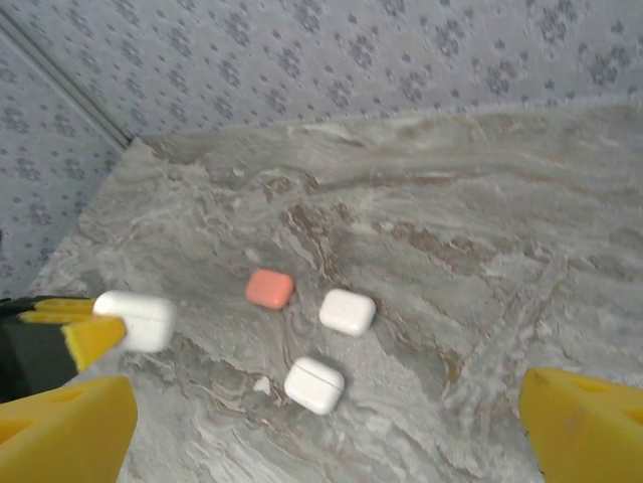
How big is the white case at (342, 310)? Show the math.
Real size ≈ 5.9 cm
Opposite edges: (321, 303), (372, 320)
Apparent size = sqrt((372 - 321)^2 + (320 - 303)^2) = 54 px
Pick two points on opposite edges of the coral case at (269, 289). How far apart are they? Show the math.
Real size ≈ 4.5 cm
Opposite edges: (265, 307), (274, 271)
Apparent size = sqrt((274 - 265)^2 + (307 - 271)^2) = 37 px
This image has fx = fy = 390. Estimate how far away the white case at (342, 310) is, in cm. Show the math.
Depth = focal length * real size / apparent size = 390 * 5.9 / 54 = 42.6 cm
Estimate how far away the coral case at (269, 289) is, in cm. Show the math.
Depth = focal length * real size / apparent size = 390 * 4.5 / 37 = 47.4 cm
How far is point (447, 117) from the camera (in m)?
0.546
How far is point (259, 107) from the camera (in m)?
0.679
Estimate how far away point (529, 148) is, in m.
0.469
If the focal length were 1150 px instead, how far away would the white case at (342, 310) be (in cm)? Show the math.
Depth = focal length * real size / apparent size = 1150 * 5.9 / 54 = 125.6 cm
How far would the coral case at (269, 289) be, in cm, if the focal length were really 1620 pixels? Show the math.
Depth = focal length * real size / apparent size = 1620 * 4.5 / 37 = 197.0 cm
